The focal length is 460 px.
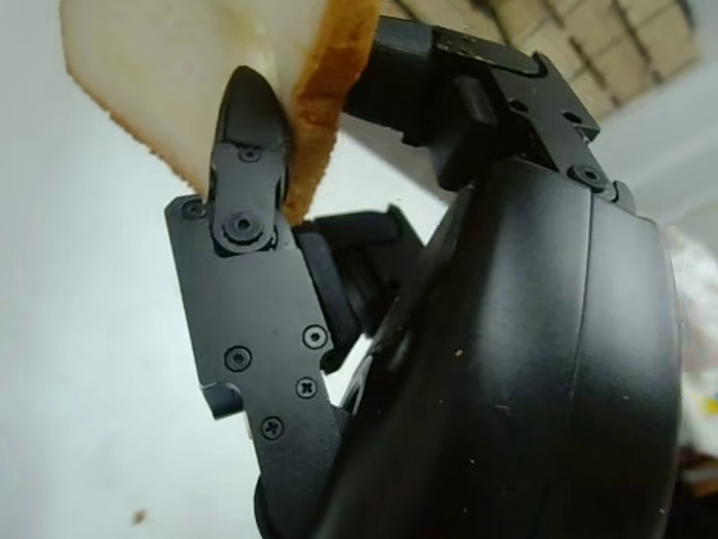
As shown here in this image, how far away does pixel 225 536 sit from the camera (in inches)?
10.02

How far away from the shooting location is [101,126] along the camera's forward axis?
30.0cm

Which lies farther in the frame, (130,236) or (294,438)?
(130,236)

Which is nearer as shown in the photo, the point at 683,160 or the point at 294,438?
the point at 294,438

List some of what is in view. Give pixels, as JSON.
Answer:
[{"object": "toast", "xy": [207, 16]}]

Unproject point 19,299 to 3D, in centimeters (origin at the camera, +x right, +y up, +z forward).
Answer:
(-17.1, -1.5, 22.7)

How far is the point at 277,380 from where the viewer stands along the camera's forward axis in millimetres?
71

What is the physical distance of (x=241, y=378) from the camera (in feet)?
0.229

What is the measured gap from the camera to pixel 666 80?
2847 millimetres

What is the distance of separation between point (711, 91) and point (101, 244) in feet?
12.405

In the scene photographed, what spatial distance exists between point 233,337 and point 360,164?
49.8 cm

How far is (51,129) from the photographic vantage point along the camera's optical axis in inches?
10.81

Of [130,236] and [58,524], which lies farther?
[130,236]

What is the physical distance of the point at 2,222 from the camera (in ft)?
0.772

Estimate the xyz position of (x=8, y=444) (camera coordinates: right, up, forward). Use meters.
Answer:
(-0.155, -0.078, 0.200)

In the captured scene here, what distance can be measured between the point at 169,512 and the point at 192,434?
0.041 meters

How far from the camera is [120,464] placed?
0.228 metres

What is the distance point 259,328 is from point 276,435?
17 mm
